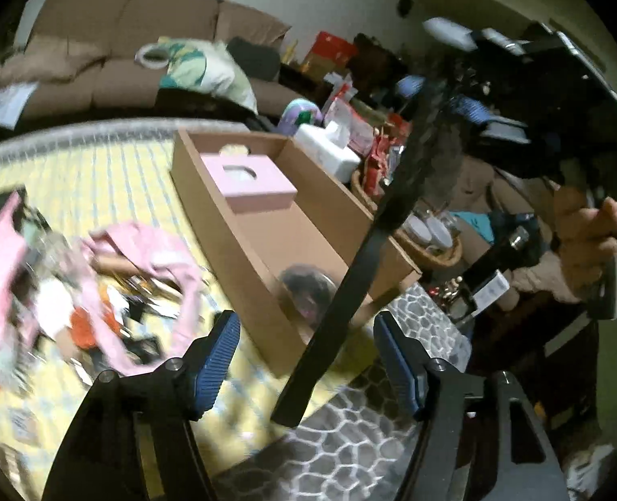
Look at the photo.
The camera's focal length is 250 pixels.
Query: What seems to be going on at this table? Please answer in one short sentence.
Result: Someone seems to be using hand-held grippers to sort or pack small items on the table.
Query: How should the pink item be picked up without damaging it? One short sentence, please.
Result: Grip it gently by its sides so it doesn't get crushed.
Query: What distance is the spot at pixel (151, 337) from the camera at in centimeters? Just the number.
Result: 18.4
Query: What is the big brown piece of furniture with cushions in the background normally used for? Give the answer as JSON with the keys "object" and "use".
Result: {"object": "sofa", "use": "sitting or relaxing on"}
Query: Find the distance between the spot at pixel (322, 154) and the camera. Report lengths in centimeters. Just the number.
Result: 57.2
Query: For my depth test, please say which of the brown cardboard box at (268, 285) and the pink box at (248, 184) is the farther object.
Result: pink box
